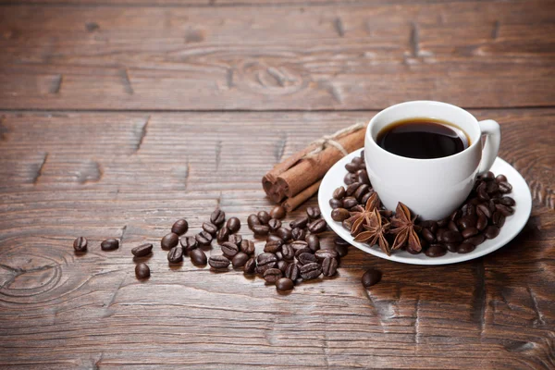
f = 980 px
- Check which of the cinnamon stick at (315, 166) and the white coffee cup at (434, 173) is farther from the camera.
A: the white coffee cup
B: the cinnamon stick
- B: the cinnamon stick
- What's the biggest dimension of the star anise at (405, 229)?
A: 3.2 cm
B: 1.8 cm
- A: 3.2 cm
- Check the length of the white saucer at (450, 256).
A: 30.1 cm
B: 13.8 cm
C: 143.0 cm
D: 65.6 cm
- B: 13.8 cm
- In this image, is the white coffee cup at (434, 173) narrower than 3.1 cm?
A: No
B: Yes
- A: No
